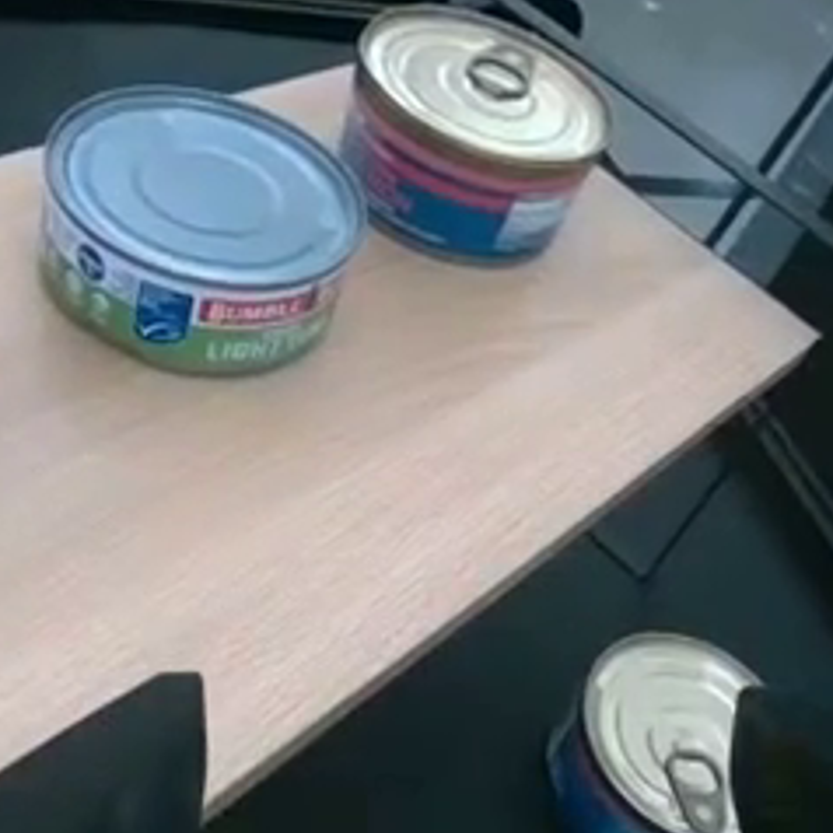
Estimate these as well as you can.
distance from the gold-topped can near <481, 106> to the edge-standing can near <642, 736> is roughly 21.9 cm
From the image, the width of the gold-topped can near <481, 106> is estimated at 7.6 cm.
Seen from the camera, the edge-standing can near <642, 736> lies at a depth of 40.0 cm.
